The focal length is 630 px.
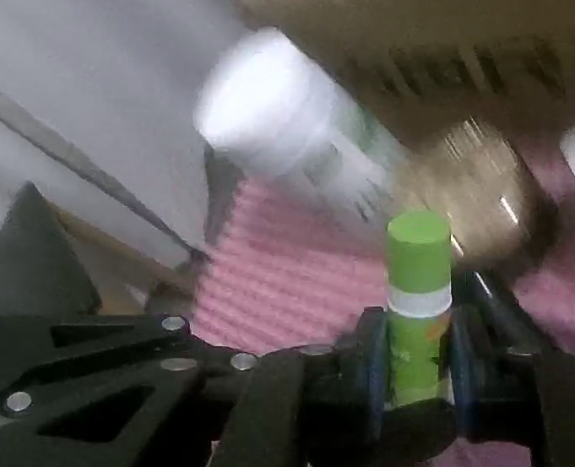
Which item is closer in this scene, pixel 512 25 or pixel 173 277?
pixel 512 25

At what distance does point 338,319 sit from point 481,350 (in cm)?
19.1

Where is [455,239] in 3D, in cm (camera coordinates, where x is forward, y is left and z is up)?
(21.7, -5.9, -0.2)

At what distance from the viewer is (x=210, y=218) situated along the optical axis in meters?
1.276

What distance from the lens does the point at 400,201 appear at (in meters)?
0.243

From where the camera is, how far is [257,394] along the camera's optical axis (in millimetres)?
86

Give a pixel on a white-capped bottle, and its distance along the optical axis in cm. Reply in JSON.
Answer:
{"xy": [290, 128], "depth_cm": 22.8}

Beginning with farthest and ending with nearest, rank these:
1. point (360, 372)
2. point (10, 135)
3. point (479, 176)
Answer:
point (10, 135), point (479, 176), point (360, 372)

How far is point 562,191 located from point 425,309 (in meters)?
0.154

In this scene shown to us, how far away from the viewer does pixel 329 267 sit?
0.313 meters

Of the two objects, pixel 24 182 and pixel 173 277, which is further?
pixel 173 277

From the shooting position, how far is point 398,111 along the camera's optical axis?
0.900 ft

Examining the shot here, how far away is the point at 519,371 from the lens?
93 millimetres

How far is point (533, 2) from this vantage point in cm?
17.7

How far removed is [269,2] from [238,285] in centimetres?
16.8

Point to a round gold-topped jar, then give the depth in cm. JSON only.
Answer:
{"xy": [476, 196], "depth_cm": 21.7}

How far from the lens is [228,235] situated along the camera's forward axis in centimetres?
38.6

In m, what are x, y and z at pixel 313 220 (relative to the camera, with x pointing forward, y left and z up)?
(0.337, -0.014, 0.007)

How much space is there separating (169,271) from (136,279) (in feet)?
0.357
